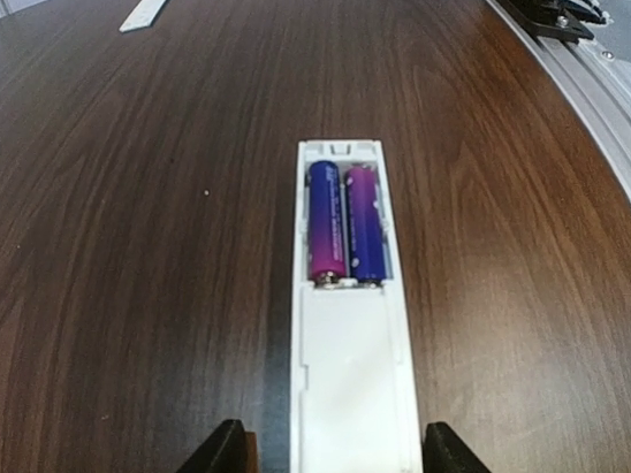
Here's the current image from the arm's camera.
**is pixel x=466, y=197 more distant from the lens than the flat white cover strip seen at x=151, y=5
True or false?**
False.

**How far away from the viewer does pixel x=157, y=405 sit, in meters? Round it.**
0.10 m.

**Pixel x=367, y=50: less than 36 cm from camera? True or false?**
True.

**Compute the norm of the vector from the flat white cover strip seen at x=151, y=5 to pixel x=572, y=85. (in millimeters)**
362 mm.

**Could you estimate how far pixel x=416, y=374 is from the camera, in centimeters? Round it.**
11 cm.

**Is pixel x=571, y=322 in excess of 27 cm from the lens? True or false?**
False.

